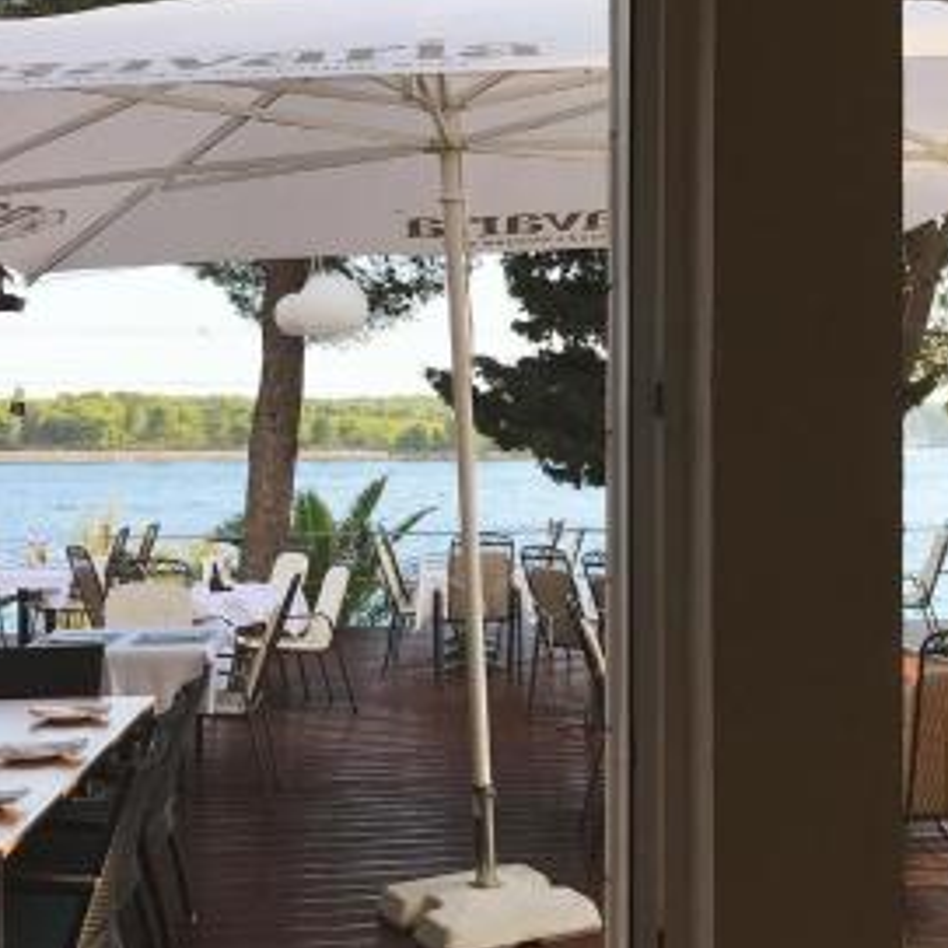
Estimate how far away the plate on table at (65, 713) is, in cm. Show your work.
Edge pixels: (30, 715), (109, 712)
Real size ≈ 21.2 cm
Size in pixels = √((109 − 30)² + (715 − 712)²) = 79 px
Focal length ≈ 1630 px
Distance from the camera = focal length × real size / size in pixels = 1630 × 21.2 / 79 = 437.4 cm
